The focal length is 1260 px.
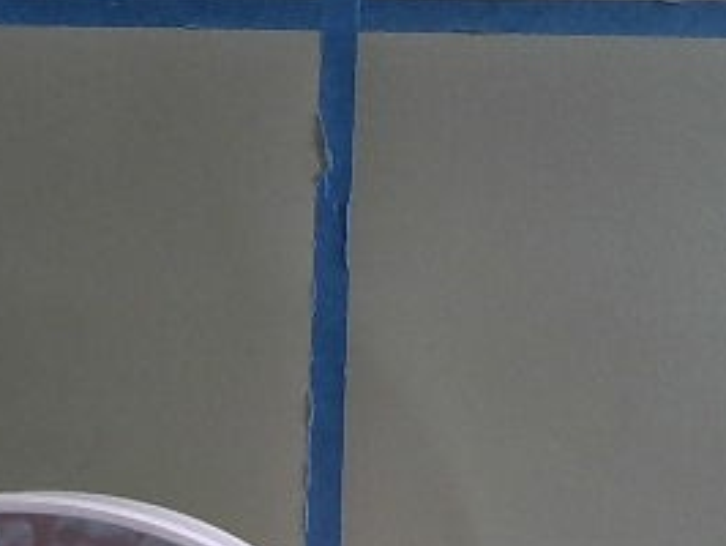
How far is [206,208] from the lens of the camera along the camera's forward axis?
0.355 m

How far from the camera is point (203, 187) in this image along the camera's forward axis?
1.164 feet

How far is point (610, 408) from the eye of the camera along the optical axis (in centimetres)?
35.6

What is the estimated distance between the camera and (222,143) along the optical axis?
35.4 cm

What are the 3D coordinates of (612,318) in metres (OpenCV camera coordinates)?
(0.069, 0.012, 0.355)

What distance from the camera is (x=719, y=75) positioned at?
35.1cm

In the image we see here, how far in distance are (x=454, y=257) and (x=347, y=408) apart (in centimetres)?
5.2

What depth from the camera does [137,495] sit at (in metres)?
0.360

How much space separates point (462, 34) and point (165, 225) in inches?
3.92

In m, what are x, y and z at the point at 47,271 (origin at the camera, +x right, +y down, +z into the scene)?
(-0.090, 0.000, 0.357)

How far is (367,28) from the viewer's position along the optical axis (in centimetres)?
35.2

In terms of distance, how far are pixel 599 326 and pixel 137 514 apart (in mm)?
151

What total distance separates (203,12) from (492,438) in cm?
14.5

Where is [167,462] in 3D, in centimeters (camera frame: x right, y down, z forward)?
(-5.5, 5.4, 35.9)

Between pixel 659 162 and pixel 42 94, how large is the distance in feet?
0.573

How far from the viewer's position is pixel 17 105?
0.354 metres

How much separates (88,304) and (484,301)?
0.367ft

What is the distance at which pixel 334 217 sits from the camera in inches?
13.97
